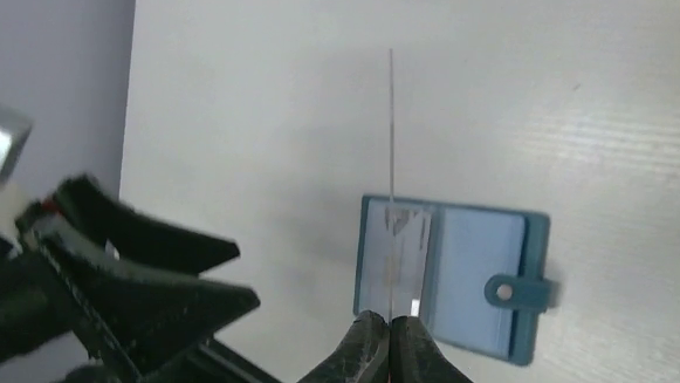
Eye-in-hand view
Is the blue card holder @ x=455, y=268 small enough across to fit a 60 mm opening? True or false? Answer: false
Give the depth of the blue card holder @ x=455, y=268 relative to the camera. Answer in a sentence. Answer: The z-distance from the camera to the blue card holder @ x=455, y=268 is 36.5 cm.
